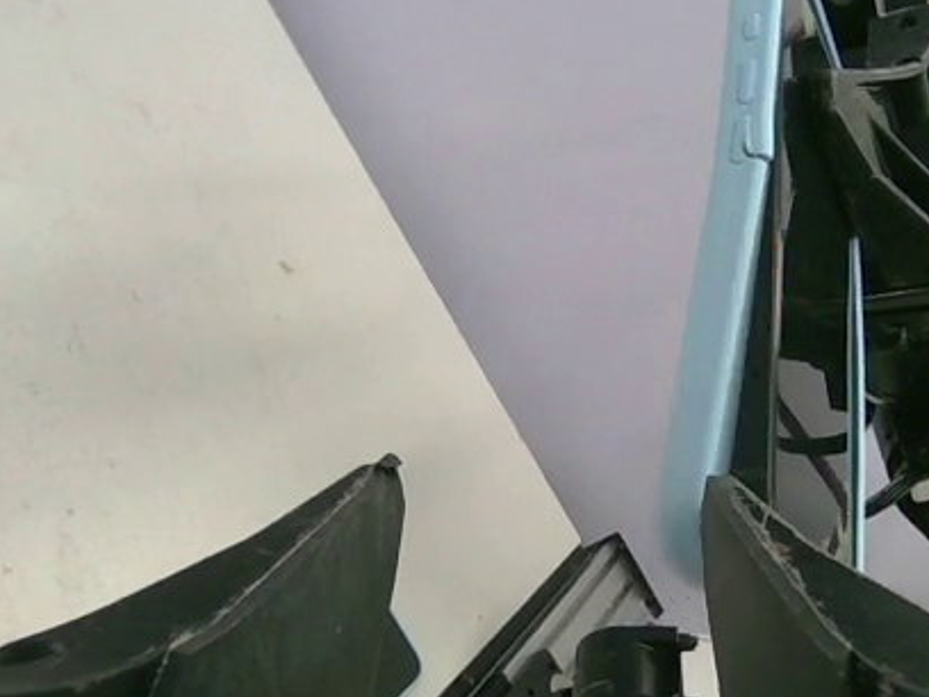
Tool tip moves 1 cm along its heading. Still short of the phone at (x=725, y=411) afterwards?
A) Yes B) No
A
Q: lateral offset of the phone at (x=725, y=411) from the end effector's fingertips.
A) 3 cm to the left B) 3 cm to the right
B
